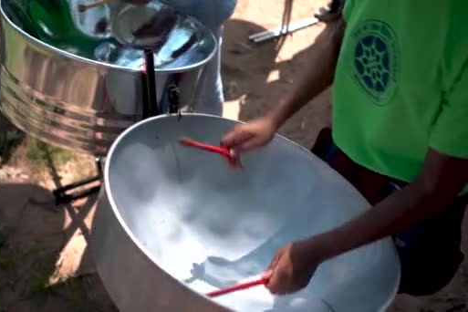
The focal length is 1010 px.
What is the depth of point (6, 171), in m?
3.07
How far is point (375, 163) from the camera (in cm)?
189.3
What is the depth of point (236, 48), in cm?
391.8
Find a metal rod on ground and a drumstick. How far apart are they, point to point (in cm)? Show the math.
Metal rod on ground: pixel (283, 30), depth ≈ 403.6 cm
Drumstick: pixel (237, 287), depth ≈ 180.0 cm
Offset across the image ≈ 79.3 cm
Depth offset = 403.6 - 180.0 = 223.6 cm
Distance = sqrt(offset across the image^2 + depth offset^2) = sqrt(79.3^2 + 223.6^2) = 237.2 cm
